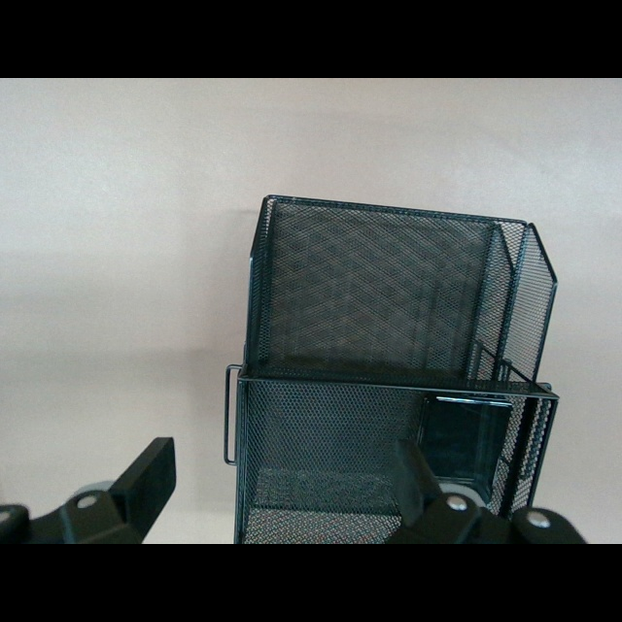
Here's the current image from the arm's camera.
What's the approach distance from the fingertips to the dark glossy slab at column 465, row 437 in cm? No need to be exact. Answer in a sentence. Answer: The approach-axis offset between the TCP and the dark glossy slab at column 465, row 437 is 14 cm.
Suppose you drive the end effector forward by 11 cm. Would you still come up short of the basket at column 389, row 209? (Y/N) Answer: Y
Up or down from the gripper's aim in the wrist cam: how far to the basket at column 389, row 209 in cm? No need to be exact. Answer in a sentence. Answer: In the end effector's frame, the basket at column 389, row 209's up/down displacement from the approach line is 14 cm up.
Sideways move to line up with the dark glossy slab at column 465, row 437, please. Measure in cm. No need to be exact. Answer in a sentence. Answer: The off-center distance of the dark glossy slab at column 465, row 437 from the gripper centerline is 14 cm right.
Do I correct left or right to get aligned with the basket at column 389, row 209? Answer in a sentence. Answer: The basket at column 389, row 209 lies to the gripper's right.
